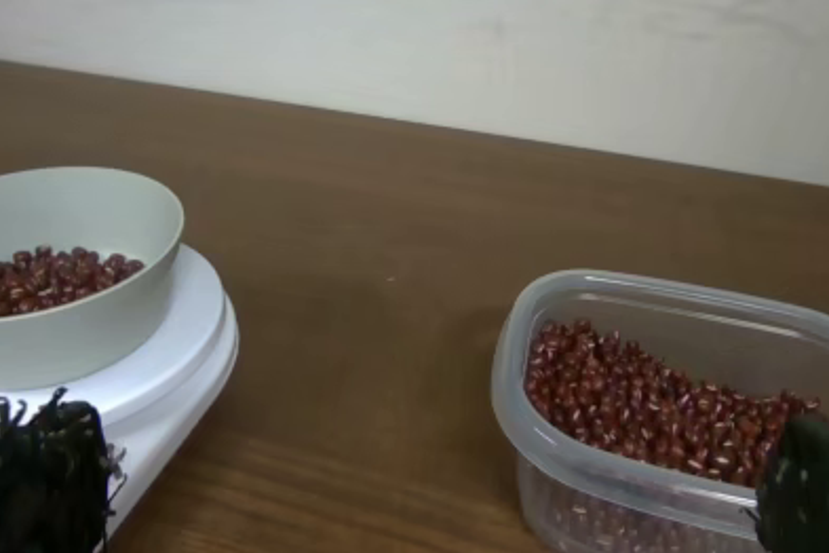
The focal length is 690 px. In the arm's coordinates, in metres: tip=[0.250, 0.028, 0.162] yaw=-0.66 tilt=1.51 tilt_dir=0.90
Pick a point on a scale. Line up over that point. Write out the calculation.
Scale: pixel (167, 368)
Going straight down, the gripper lands: below the image
Offset right in the image ≈ -0.110 m
Offset up in the image ≈ 0.155 m
Image right, in the arm's axes = (cos(yaw), sin(yaw)) = (cos(-0.66), sin(-0.66)) = (0.790, -0.613)
Image up, in the arm's axes = (-sin(yaw), cos(yaw)) = (0.613, 0.790)
Move = offset right × image right + offset up × image up = -0.110 × (0.790, -0.613) + 0.155 × (0.613, 0.790) = (0.008, 0.190) m
Goal = tip + move = (0.250, 0.028) + (0.008, 0.190) = (0.258, 0.218) m
Distance to move = √(0.008² + 0.190²) = 0.190 m
Already lined up (within 0.02 m)? 0.190 ≥ 0.02, so no
